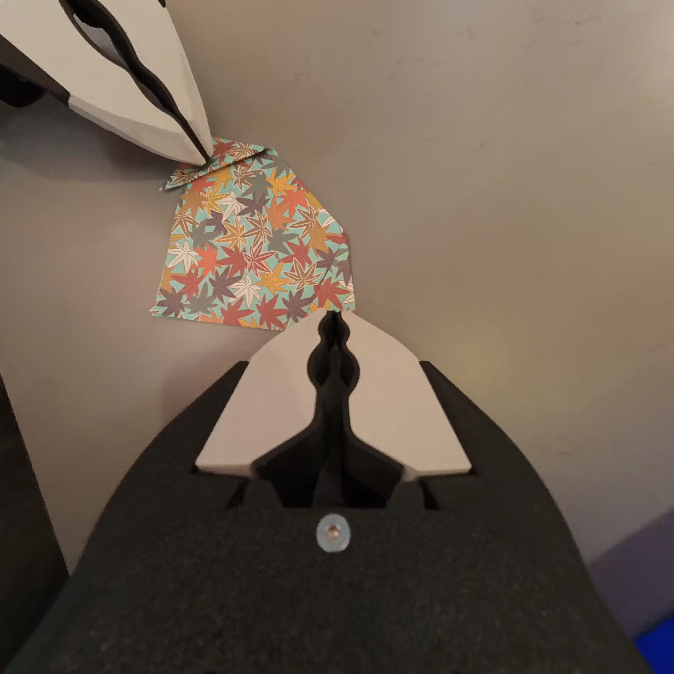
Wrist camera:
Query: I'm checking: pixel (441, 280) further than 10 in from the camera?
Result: No.
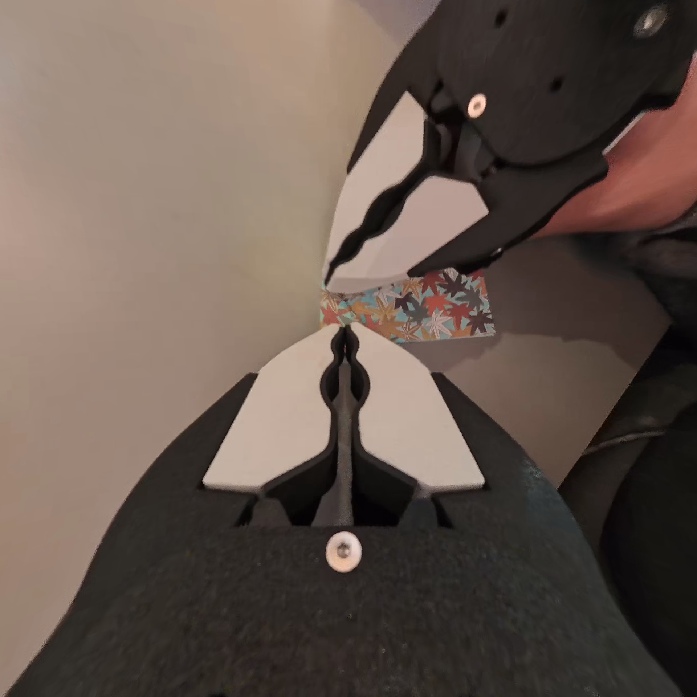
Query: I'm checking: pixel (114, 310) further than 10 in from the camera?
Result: No.
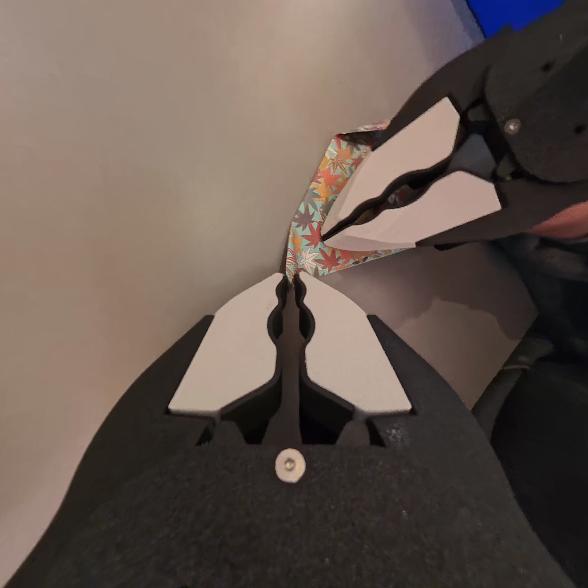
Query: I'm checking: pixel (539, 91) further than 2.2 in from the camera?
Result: Yes.
